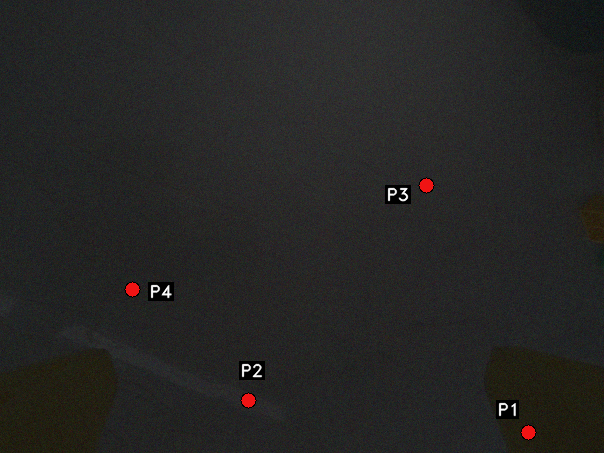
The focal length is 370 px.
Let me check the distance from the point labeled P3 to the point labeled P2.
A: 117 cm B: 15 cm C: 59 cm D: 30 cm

B

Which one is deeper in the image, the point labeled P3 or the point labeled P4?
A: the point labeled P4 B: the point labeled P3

B

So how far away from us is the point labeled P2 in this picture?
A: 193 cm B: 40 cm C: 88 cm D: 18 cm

D

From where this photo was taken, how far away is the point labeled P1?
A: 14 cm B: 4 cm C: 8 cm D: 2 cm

C

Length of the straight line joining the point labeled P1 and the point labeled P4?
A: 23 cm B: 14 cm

B

